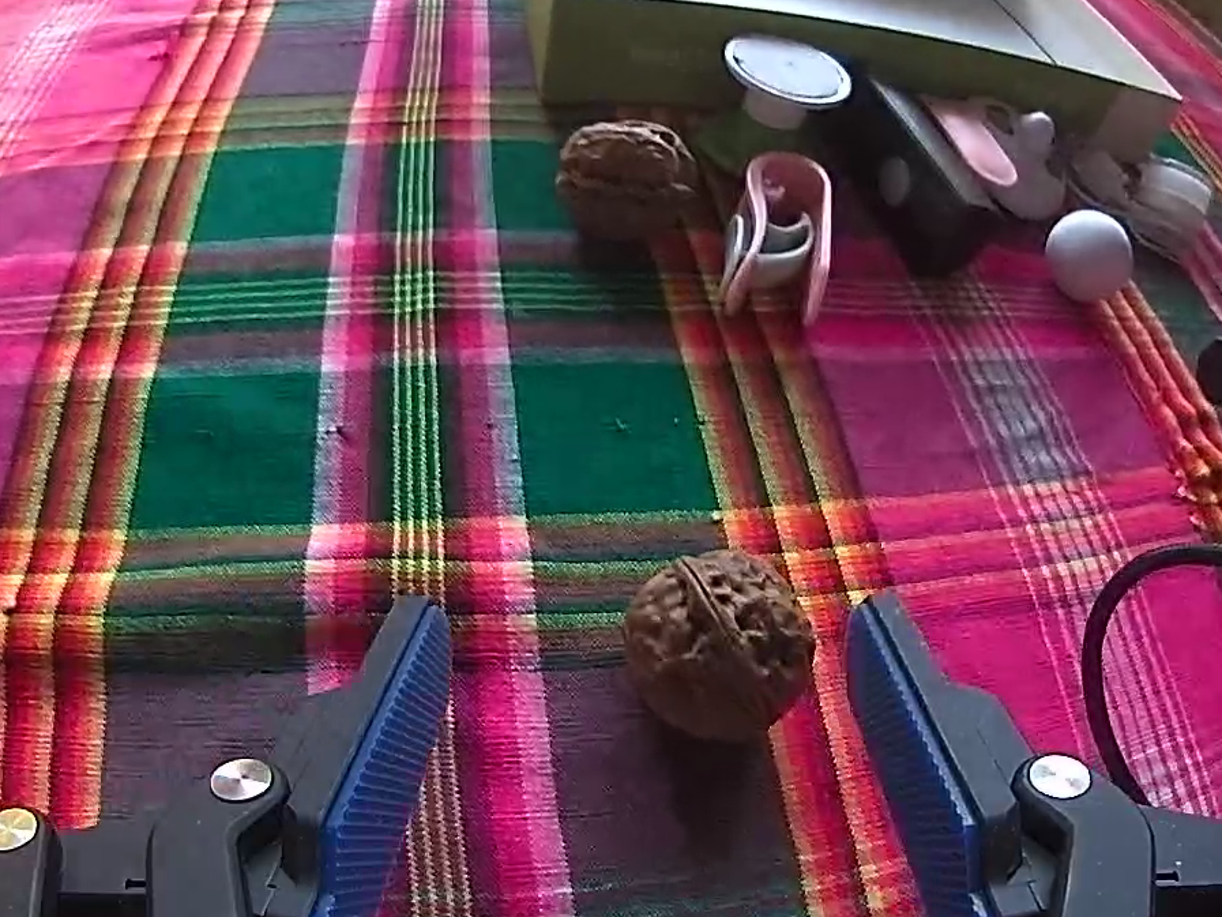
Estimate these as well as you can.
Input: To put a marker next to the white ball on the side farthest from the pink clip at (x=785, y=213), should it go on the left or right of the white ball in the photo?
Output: right
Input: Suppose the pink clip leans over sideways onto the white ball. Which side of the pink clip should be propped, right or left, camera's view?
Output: right
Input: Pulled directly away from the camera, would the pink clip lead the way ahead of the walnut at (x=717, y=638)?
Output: yes
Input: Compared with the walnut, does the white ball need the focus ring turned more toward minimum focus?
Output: no
